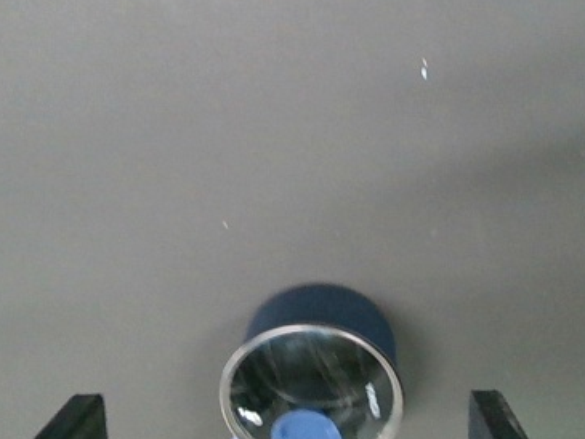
Of the two, the point at (345,84) and the point at (371,300), the one nearest the camera is the point at (345,84).
The point at (412,5) has a depth from the camera of 515 millimetres.
From where the picture was taken, the point at (93,71) is about 574 millimetres away.
The actual distance between the point at (345,84) and the point at (569,120) is close to 204 millimetres.
The actual distance between the point at (371,300) and the point at (409,164) is close to 151 millimetres.
Measured from the camera, the point at (343,76) is 548 millimetres away.
